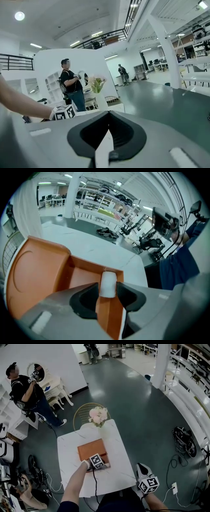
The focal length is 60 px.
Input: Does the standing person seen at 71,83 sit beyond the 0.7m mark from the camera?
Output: Yes.
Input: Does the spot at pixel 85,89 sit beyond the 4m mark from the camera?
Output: No.
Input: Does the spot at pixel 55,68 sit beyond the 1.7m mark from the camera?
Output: Yes.
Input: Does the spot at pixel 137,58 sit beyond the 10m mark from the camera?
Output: No.
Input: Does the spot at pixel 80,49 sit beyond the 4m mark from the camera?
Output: No.
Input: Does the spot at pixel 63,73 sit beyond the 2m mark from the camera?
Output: No.
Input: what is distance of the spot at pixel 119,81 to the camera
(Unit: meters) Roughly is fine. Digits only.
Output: 4.7
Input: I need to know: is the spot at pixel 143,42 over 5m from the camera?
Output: No.
